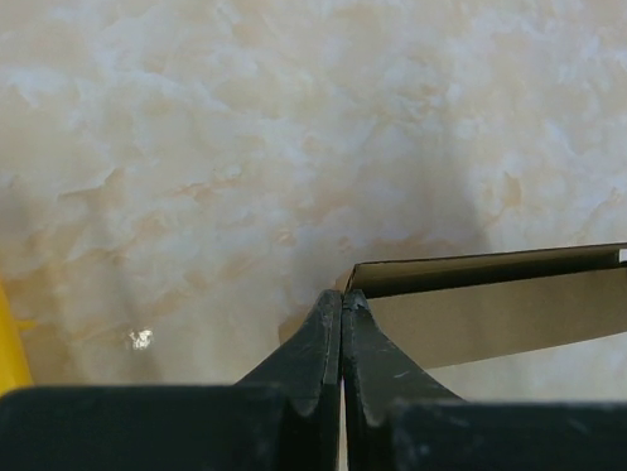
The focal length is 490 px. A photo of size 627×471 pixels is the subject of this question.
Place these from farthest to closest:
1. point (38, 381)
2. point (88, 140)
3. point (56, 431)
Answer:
point (88, 140) → point (38, 381) → point (56, 431)

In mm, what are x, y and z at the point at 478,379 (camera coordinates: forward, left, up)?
(254, -87, -76)

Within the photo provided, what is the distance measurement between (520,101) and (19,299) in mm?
279

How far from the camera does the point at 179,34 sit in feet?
0.79

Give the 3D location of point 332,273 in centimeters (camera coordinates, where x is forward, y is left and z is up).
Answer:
(24.2, -0.9, -1.9)

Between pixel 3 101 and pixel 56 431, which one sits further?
pixel 3 101

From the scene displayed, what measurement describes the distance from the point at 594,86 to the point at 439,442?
0.34m

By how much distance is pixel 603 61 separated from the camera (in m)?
0.31

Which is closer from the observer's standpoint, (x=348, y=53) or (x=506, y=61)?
(x=348, y=53)

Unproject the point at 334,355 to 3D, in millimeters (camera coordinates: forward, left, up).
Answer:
(94, -4, -23)

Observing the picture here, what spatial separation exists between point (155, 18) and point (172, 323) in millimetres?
144

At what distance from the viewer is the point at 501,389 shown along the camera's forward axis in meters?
0.26

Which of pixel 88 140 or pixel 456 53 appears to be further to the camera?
pixel 456 53

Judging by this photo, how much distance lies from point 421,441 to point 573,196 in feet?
0.99

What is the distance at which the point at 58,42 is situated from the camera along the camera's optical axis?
225 millimetres

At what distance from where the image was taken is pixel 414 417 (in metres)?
0.03

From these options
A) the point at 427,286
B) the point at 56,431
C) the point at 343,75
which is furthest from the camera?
the point at 343,75

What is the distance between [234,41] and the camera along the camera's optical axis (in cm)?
24.7

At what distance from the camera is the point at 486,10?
0.29m

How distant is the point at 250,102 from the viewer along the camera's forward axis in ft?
0.80

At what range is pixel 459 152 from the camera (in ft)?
0.89

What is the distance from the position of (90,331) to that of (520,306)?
17.1 centimetres

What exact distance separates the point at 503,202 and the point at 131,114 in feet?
0.66
